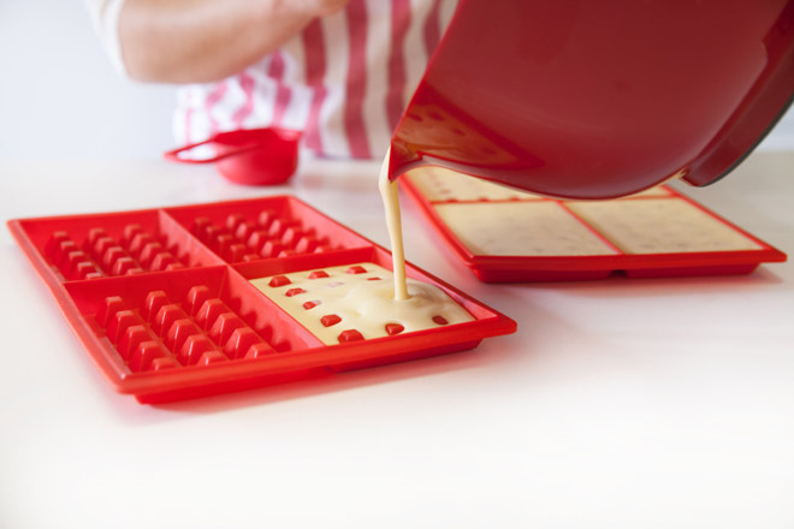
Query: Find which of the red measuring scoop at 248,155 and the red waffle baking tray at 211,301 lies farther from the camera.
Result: The red measuring scoop
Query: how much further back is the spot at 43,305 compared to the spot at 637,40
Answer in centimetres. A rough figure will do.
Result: 15 centimetres
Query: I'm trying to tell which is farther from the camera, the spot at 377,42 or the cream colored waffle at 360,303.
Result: The spot at 377,42
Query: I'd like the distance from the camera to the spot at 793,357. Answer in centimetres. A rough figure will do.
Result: 66 centimetres
